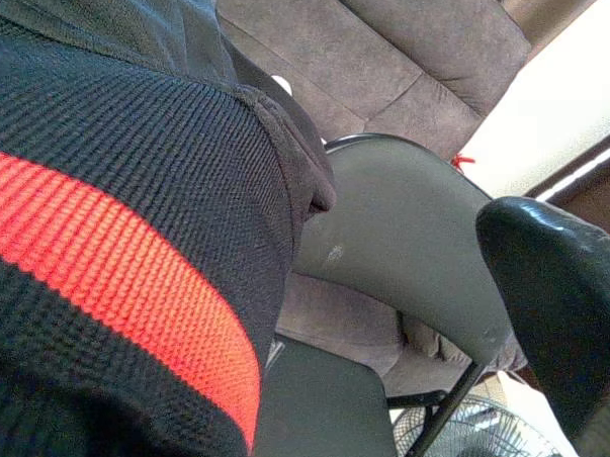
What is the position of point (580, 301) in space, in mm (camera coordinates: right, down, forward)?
(45, 12, 66)

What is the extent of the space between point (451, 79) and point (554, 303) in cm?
105.2

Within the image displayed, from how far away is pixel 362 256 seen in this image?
498 millimetres

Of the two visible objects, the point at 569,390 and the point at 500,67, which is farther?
the point at 500,67

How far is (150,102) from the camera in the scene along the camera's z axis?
0.235 ft

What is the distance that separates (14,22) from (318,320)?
26.85 inches

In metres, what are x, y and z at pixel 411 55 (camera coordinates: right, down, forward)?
(0.251, -0.409, 0.954)

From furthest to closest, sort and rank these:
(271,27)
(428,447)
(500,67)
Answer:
(500,67) > (271,27) > (428,447)

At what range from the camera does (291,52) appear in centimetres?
87.5

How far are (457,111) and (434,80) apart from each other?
108mm

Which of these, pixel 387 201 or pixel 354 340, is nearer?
pixel 387 201

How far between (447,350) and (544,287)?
0.778 meters

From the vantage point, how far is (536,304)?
0.256 ft

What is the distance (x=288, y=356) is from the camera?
2.129 feet

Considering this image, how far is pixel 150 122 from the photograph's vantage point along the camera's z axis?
70 mm

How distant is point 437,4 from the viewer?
0.896 m

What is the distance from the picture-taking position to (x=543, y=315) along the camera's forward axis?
7.6 cm

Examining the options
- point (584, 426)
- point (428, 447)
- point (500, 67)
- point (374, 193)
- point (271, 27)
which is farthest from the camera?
point (500, 67)

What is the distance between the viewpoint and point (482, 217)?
9.5 cm

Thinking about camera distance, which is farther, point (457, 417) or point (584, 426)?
point (457, 417)

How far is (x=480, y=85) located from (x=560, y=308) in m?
1.094

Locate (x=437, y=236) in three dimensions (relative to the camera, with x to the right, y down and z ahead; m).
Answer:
(0.171, 0.010, 0.525)
